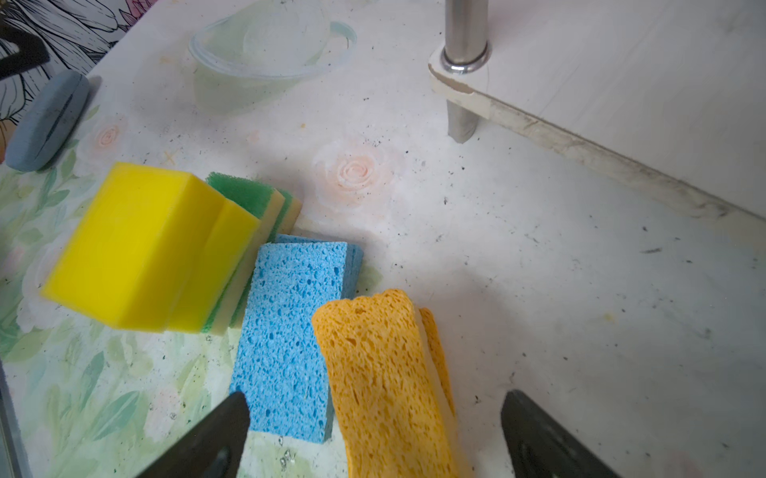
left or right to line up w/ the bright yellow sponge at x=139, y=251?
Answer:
Left.
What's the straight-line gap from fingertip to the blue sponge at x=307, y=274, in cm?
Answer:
About 12 centimeters.
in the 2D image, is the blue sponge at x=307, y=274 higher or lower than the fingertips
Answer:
Higher.
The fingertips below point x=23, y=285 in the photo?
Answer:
Yes.
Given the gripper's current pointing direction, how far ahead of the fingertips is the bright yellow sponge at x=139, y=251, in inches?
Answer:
About 3 inches.
